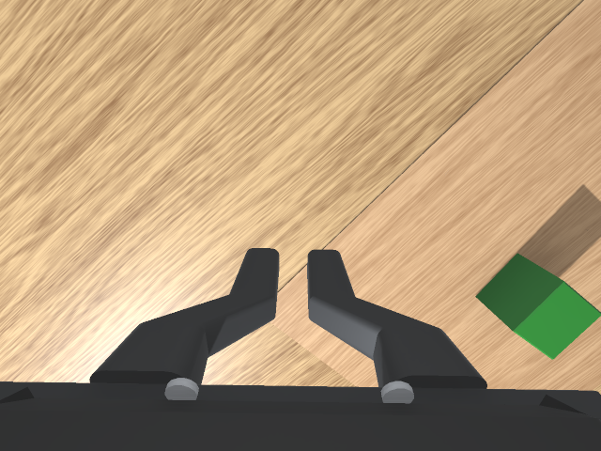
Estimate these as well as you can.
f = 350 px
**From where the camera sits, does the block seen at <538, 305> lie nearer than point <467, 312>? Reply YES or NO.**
YES

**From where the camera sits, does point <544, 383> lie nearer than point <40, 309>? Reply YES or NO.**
NO

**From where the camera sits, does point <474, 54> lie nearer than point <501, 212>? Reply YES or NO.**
YES

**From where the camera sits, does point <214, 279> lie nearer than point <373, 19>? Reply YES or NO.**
NO

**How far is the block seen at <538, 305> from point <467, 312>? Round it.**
0.06m

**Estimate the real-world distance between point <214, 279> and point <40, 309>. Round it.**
0.12m

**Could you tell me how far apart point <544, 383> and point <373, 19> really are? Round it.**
0.33m

